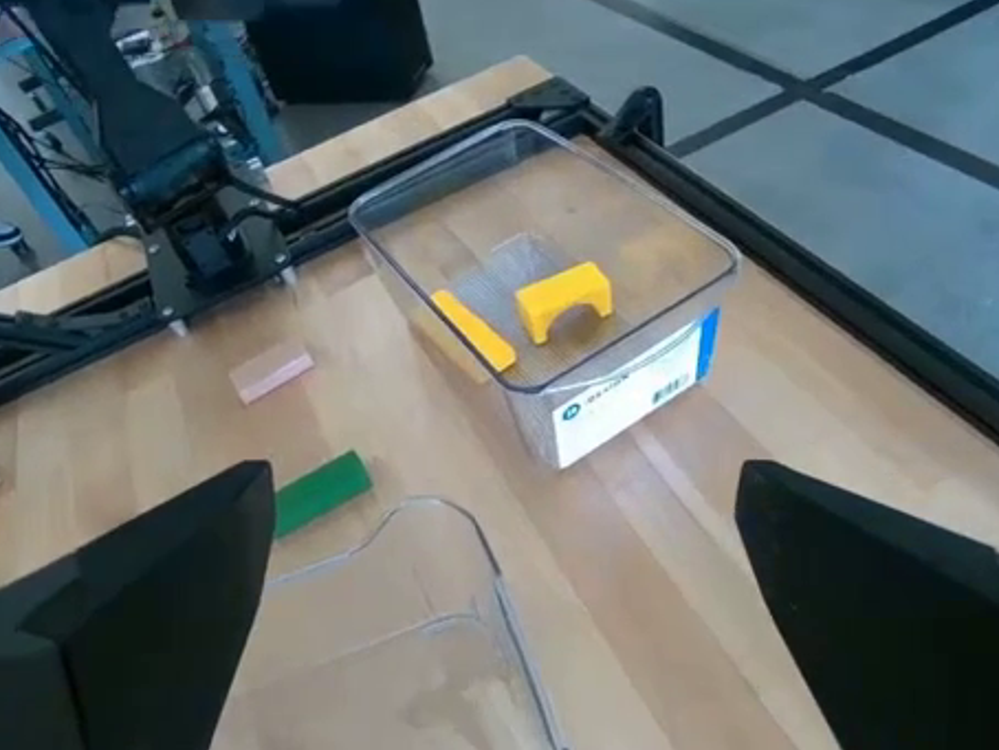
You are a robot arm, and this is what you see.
- Would the yellow arch block at (x=575, y=289) survive a crop that discards everything to the right of the gripper?
A) yes B) no
- B
- After a horizontal mirror of the image, is the green block at (x=324, y=489) found to the right or left of the yellow arch block at (x=575, y=289)?
A) left B) right
- B
